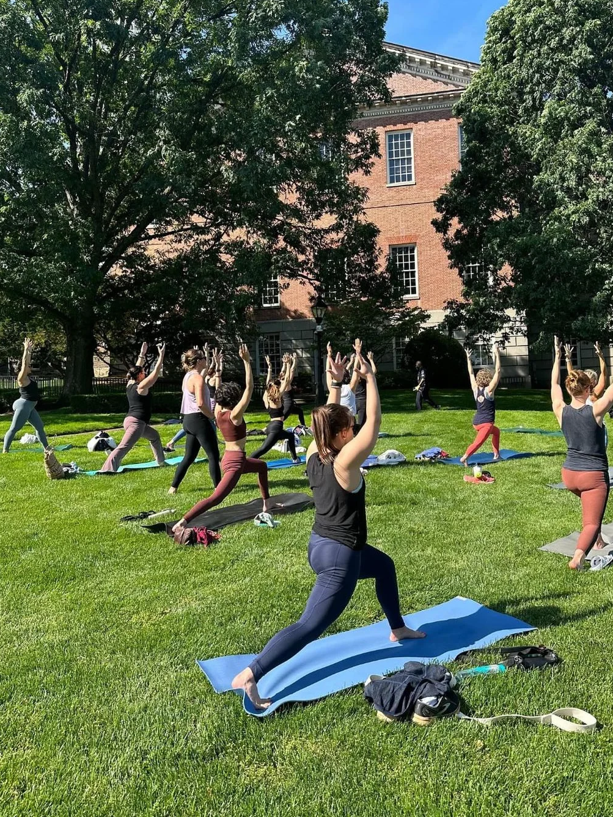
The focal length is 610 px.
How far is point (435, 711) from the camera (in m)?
3.449
